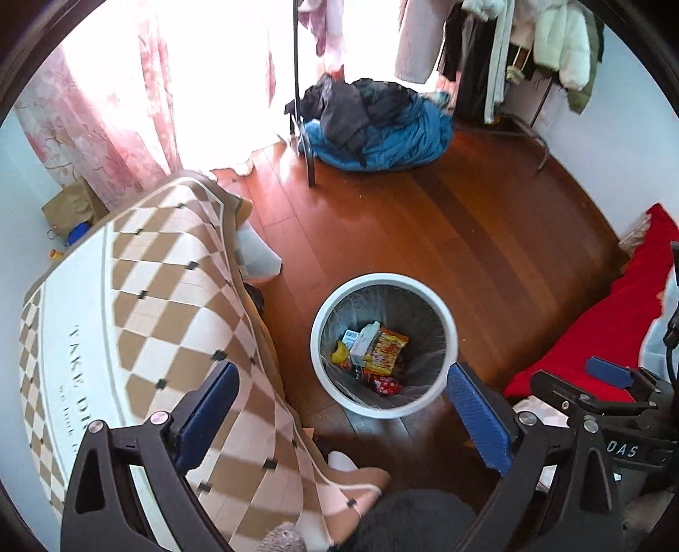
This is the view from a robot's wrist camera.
[request] Point to the white trash bin. (Use "skip" if it's out of view.)
[reply] [384, 412]
[request] Which is further into the scene, the spot at pixel [179, 103] or the brown-and-cream checked cloth at pixel [170, 297]? (Use "skip" if it's out of view.)
[reply] Comparing the spot at pixel [179, 103] with the brown-and-cream checked cloth at pixel [170, 297], the object at greater depth is the spot at pixel [179, 103].
[request] Where in the image can you see a wooden floor? (Use "skip" if it's out of view.)
[reply] [467, 238]
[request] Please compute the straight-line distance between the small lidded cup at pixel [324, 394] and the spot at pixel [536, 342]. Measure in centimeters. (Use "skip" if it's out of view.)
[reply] skip
